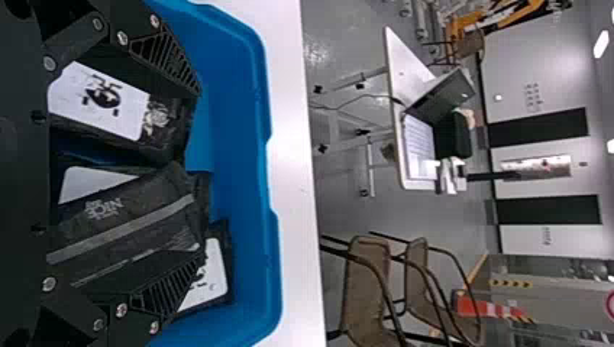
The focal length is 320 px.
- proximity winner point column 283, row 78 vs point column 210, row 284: Point column 210, row 284
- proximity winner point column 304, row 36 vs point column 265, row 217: Point column 265, row 217
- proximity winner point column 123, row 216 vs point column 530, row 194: Point column 123, row 216
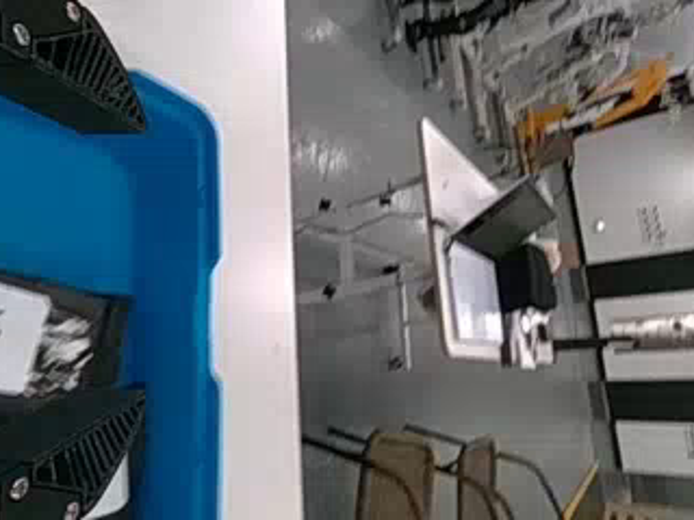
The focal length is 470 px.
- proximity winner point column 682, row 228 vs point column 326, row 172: Point column 326, row 172
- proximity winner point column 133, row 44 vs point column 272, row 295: Point column 133, row 44
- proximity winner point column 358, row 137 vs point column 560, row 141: Point column 358, row 137
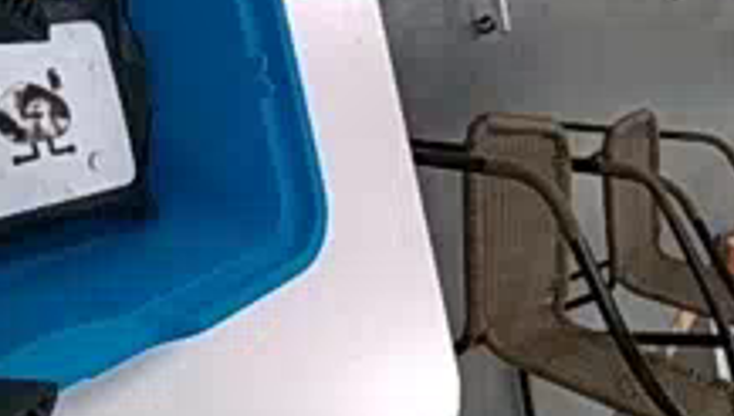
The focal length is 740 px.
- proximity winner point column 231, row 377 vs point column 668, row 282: Point column 231, row 377
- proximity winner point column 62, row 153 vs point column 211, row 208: Point column 62, row 153
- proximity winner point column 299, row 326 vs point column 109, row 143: Point column 109, row 143
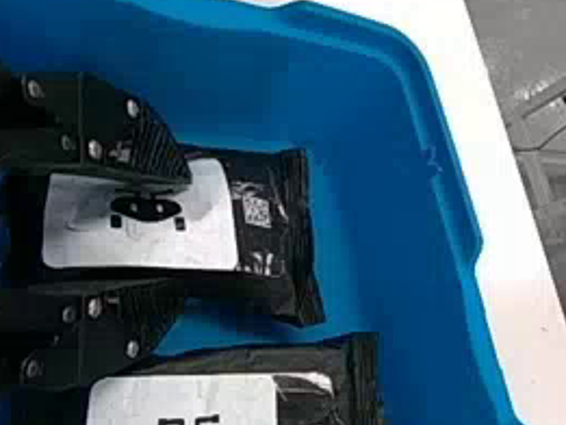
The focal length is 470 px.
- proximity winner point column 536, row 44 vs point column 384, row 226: Point column 384, row 226
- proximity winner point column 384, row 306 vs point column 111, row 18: Point column 111, row 18
